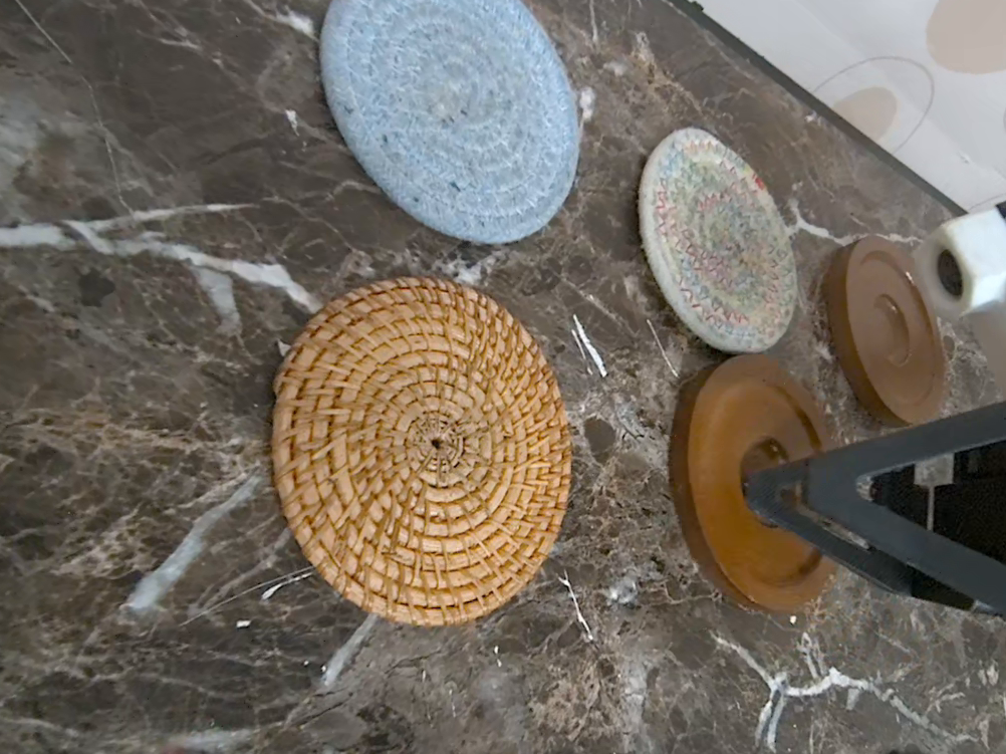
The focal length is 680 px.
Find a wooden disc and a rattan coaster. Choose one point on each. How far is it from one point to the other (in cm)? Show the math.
Wooden disc: pixel (744, 413), depth: about 30.7 cm
Rattan coaster: pixel (423, 450), depth: about 21.7 cm
Difference across the image: about 13.0 cm
Depth difference = 30.7 - 21.7 = 9.0 cm
Straight-line distance = sqrt(difference across the image^2 + depth difference^2) = sqrt(13.0^2 + 9.0^2) = 15.8 cm
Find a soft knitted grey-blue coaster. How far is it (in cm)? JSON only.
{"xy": [449, 94], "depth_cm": 24.6}
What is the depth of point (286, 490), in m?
0.190
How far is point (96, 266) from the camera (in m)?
0.178
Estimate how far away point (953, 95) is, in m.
0.472
